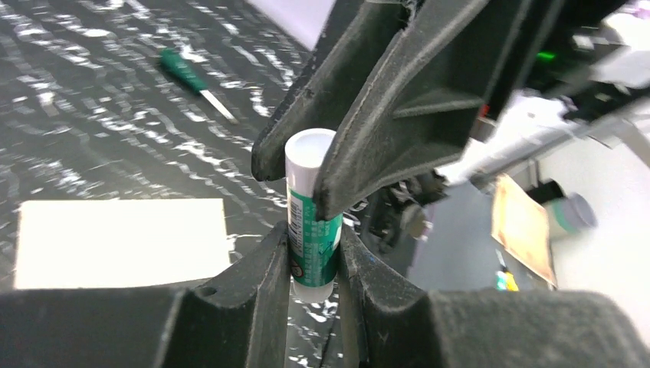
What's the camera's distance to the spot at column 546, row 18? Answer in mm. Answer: 120mm
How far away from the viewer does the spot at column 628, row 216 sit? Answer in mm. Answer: 2208mm
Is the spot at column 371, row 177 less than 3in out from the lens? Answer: No
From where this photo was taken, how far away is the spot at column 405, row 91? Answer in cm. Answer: 10.0cm
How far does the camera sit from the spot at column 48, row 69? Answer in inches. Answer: 17.2in
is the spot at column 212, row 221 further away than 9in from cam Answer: Yes
